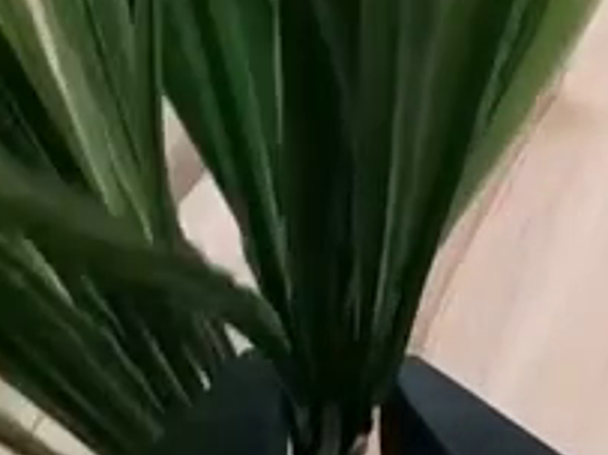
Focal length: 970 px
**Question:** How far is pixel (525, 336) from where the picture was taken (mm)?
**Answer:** 297 mm

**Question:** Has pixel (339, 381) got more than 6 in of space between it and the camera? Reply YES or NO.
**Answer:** NO

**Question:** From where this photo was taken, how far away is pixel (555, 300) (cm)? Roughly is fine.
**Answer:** 30 cm

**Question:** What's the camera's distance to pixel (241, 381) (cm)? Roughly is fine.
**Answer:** 10 cm

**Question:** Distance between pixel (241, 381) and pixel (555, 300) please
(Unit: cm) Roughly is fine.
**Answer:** 22 cm

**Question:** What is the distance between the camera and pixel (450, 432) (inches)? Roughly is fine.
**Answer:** 3 in

